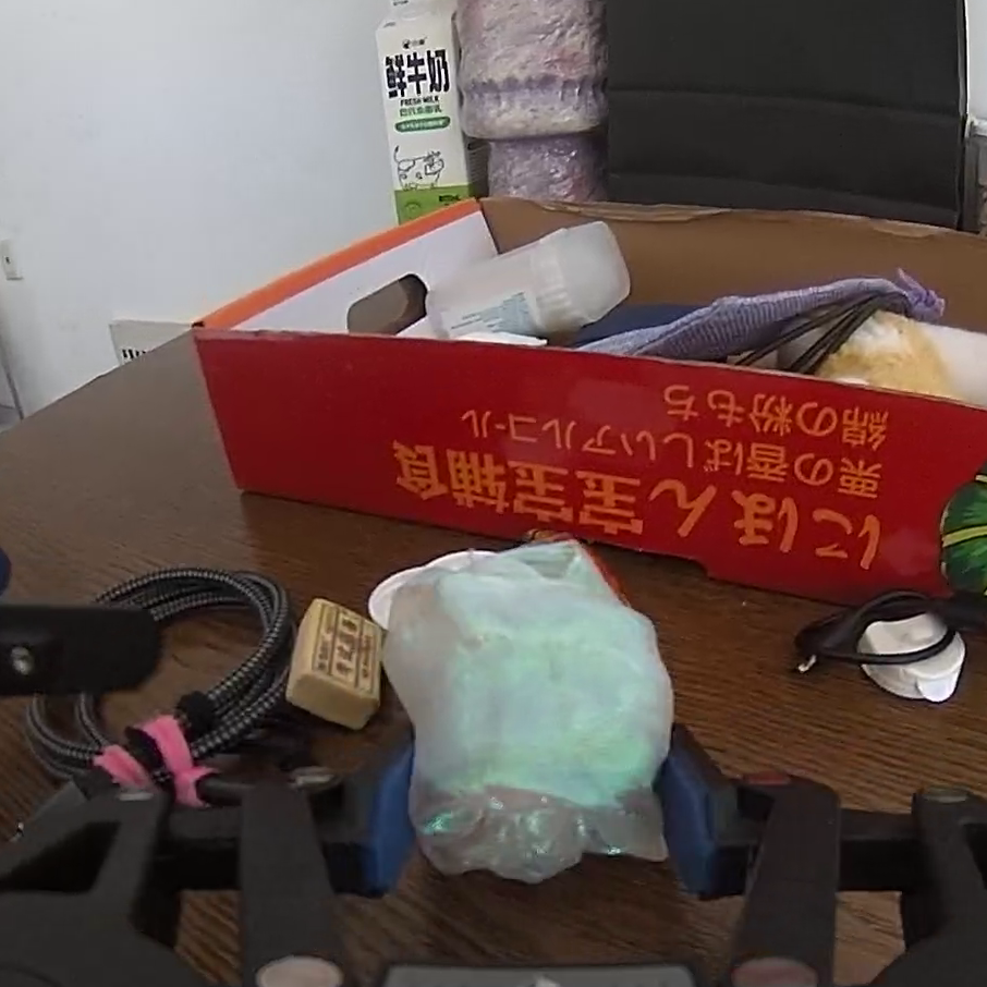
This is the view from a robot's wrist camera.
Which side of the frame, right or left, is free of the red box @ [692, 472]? left
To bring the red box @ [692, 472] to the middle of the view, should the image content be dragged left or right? left
